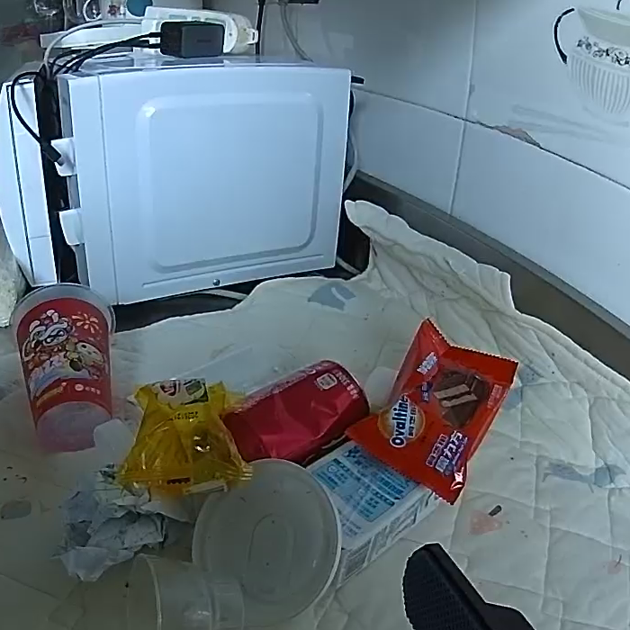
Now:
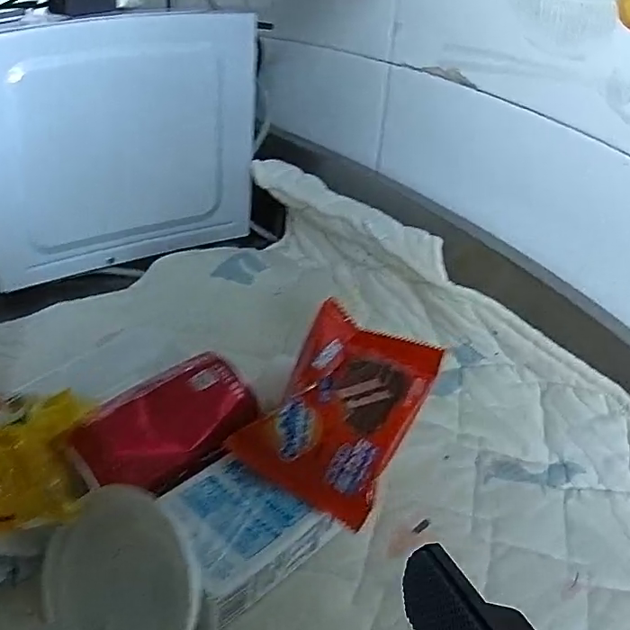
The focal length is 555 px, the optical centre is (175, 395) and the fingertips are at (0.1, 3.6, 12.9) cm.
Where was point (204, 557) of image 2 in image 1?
[340, 518]
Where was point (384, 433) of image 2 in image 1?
[472, 427]
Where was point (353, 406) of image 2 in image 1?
[448, 405]
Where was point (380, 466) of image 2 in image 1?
[468, 454]
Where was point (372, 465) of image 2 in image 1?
[463, 452]
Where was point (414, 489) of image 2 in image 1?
[485, 483]
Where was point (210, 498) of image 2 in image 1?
[336, 475]
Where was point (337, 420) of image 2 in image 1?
[436, 416]
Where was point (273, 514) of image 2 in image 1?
[387, 489]
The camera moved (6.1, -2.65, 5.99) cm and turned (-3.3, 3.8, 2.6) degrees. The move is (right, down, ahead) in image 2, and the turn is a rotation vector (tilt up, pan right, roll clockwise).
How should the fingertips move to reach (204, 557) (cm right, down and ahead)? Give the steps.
In image 1: (340, 518)
Lens distortion: too large to triangulate
Depth by eye ≈ 25.3 cm
Right of the camera ≈ 1.4 cm
Down from the camera ≈ 7.6 cm
From the fingertips = (right, down, depth) − fingertips = (1.4, 7.6, 25.3) − (0.1, 3.6, 12.9) = (1.3, 4.0, 12.4) cm
Would the fingertips close on that exact spot? no
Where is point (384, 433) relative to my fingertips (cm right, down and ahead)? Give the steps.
In image 1: (472, 427)
Lens distortion: noticeable, but triangulation still works here
With the camera's turn undone = (472, 427) rotated by (3.3, -3.8, -2.6) degrees = (426, 382)
Shift in y = 382 − 433 = -51 px
Pixels from centre = 382 − 395 = -13 px
Depth = (focal length × move down − pixels from centre × move ahead) ÷ shift = (555 × (-2.65) − (-13) × 5.99) ÷ (-51) = (-1470.75 − (-77.87)) ÷ (-51) = -1392.88 ÷ (-51) = 27.3 cm
Right of the camera ≈ 10.8 cm
Down from the camera ≈ 2.0 cm
From the fingertips = (right, down, depth) − fingertips = (10.8, 2.0, 27.3) − (0.1, 3.6, 12.9) = (10.7, -1.6, 14.4) cm
Would the fingertips close on that exact spot? no
